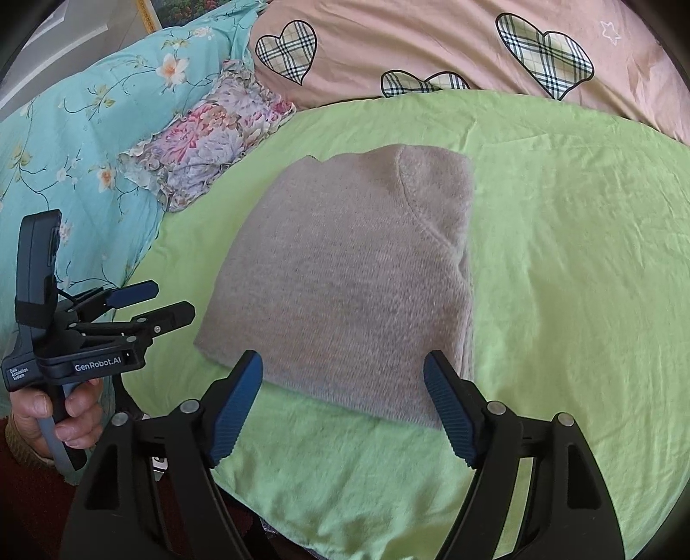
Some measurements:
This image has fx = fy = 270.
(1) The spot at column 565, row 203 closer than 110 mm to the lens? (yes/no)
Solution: No
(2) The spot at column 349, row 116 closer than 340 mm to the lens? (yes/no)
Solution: No
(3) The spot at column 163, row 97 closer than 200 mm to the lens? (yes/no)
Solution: No
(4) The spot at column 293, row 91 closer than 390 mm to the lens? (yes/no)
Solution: No
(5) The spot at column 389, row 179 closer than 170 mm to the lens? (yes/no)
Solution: No
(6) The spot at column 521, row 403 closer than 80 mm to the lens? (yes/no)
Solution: No
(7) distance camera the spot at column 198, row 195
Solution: 543 mm
